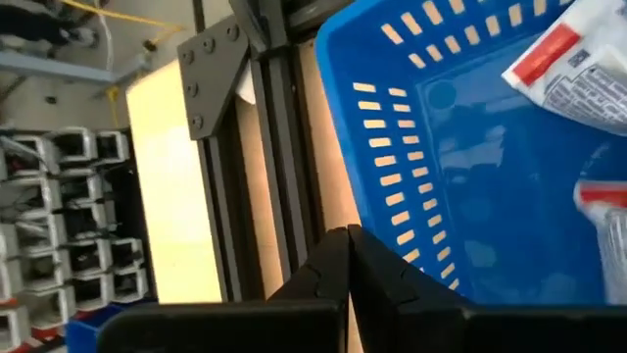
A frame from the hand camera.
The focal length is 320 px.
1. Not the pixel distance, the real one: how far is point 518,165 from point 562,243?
0.04 m
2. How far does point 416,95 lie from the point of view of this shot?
0.16 m
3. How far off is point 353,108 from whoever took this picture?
0.12 m
